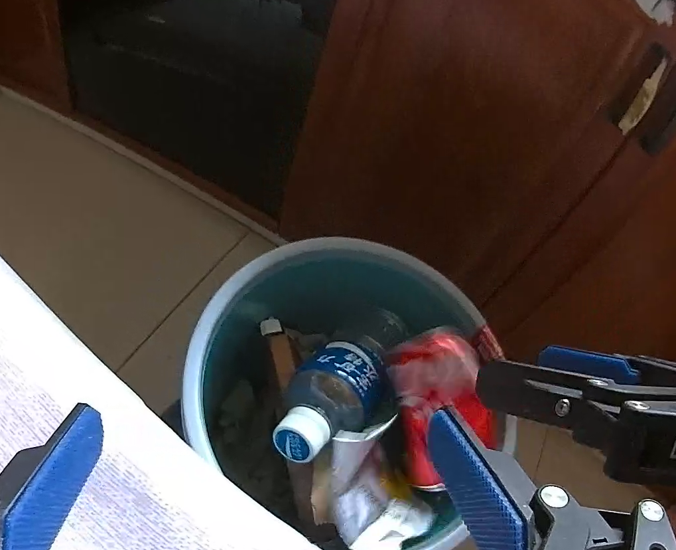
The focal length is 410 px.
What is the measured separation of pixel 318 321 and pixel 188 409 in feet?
0.571

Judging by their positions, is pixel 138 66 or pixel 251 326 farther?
pixel 138 66

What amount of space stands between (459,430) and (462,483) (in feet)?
0.047

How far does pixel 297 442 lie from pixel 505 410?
139mm

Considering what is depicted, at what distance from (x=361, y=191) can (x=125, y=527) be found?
542 millimetres

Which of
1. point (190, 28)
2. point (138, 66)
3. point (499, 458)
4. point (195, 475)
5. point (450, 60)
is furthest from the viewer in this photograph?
point (138, 66)

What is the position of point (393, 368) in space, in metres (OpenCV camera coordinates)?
(0.041, 0.067, 0.287)

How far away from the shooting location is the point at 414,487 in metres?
0.243

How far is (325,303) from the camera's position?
34.8 cm

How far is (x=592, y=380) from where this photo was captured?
11.3 cm

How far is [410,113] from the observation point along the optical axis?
1.561ft

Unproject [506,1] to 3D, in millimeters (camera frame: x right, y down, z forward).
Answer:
(187, -277, 324)

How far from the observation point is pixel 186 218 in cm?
80.0

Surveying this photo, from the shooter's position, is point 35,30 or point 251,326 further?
point 35,30

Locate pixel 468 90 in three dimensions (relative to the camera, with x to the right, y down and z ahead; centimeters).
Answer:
(15.6, -21.0, 41.8)

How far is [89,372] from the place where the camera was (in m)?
0.153

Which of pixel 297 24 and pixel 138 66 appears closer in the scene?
pixel 297 24

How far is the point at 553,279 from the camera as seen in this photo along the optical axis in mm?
529

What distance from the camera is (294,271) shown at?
303 mm

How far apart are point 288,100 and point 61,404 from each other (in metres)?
0.511

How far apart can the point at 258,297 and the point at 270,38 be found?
38.6 cm

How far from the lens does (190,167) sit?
0.754 metres

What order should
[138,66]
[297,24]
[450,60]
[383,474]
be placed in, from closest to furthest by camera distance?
[383,474] → [450,60] → [297,24] → [138,66]
